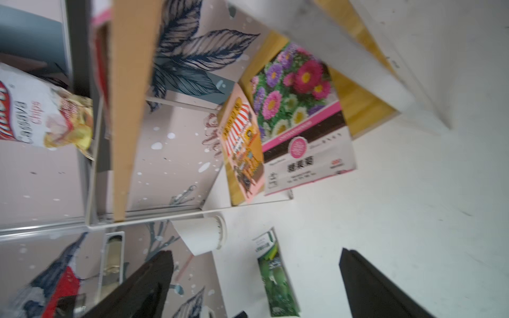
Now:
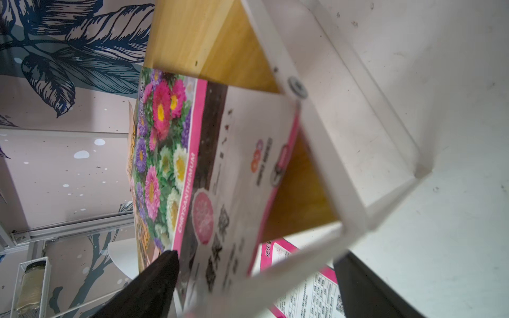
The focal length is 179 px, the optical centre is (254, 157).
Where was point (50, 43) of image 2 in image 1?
[161, 58]
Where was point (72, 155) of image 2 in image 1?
[150, 146]
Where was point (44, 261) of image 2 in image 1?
[120, 236]
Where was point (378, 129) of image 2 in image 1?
[408, 83]
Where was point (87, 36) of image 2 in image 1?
[183, 53]
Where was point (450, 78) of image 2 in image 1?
[452, 42]
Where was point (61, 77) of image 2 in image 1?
[160, 82]
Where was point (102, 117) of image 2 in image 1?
[178, 115]
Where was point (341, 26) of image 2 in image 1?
[374, 26]
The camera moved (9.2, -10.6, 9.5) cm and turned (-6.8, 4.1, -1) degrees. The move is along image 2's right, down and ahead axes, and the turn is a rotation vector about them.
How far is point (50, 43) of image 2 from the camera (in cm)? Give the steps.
Same point in image 1: (161, 58)
Lens distortion: small, but non-square pixels can throw off triangulation
Estimated depth: about 31.1 cm
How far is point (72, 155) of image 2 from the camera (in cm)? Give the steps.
Same point in image 1: (150, 146)
Lens distortion: small
Corrected for the turn = (150, 146) rotated by (6.8, -4.1, 1) degrees = (131, 121)
Parallax in x = 131 - 72 = 59 px
Pixels from centre = 131 - 254 = -123 px
Depth = (focal length * move right - pixels from centre * move ahead) / parallax = (179 * 9.2 - (-123) * 9.5) / 59 = (1646.8 - (-1168.5)) / 59 = 2815.3 / 59 = 47.7 cm
